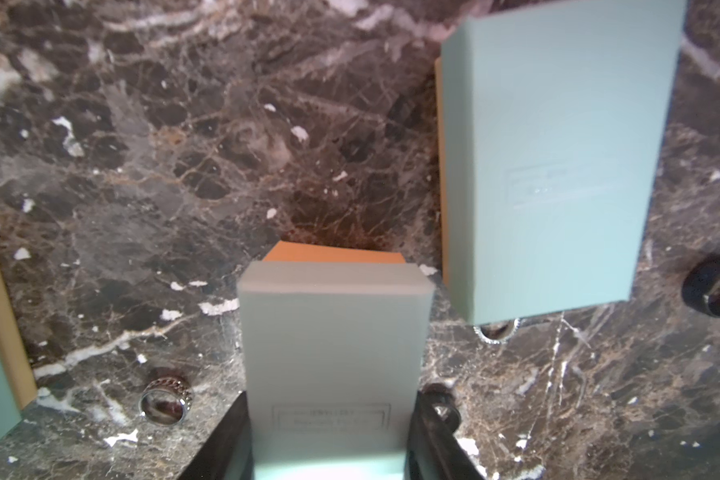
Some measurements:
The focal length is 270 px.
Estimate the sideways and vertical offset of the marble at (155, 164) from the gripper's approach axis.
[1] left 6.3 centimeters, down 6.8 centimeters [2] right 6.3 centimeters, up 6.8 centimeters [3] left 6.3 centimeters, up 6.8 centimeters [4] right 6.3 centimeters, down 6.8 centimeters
3
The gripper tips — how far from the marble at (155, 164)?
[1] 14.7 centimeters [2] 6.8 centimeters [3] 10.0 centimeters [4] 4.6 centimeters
3
